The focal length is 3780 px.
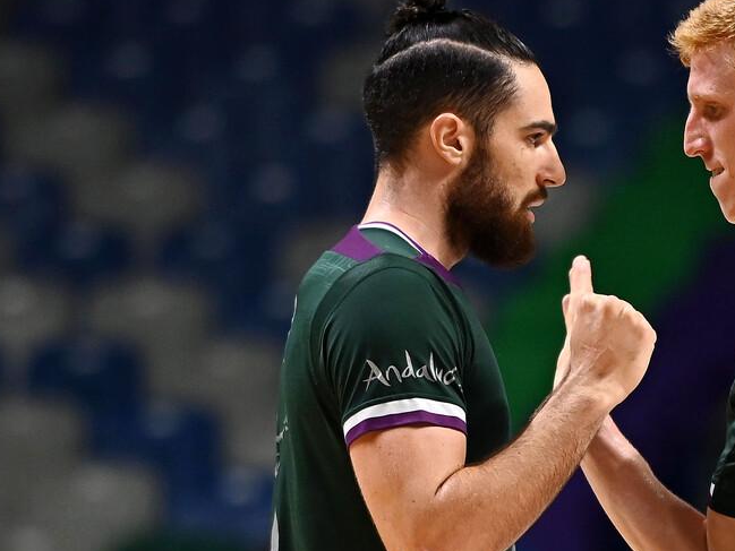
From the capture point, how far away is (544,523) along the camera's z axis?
1355 centimetres

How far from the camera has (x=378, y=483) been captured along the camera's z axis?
554 centimetres

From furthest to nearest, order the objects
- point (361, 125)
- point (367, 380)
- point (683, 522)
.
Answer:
point (361, 125)
point (683, 522)
point (367, 380)

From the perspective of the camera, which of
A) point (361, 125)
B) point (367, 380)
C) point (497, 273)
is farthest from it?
point (361, 125)

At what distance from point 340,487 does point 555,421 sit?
36cm

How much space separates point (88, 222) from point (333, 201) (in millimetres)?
1890

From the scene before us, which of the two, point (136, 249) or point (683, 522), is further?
point (136, 249)

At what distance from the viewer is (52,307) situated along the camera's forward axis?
18.1 metres

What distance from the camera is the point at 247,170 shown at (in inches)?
744

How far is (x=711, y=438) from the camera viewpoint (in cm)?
1534

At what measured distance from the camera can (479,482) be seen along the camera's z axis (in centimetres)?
549

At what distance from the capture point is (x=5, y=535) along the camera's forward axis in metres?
15.8

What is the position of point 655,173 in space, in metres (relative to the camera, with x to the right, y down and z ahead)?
(1.23, -0.43, 16.19)

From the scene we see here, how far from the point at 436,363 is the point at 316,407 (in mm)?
304

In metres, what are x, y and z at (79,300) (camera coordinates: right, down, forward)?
(-1.39, 0.12, 18.23)

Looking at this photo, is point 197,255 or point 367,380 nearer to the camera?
point 367,380

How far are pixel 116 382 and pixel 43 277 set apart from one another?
1473mm

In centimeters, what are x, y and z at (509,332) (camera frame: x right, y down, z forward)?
(54, 22, 1445)

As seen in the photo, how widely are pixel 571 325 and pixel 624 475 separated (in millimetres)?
653

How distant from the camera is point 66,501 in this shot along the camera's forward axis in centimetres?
1605

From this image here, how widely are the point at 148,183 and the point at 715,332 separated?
18.3ft

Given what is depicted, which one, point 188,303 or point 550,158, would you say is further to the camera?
point 188,303

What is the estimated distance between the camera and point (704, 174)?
15.6 metres
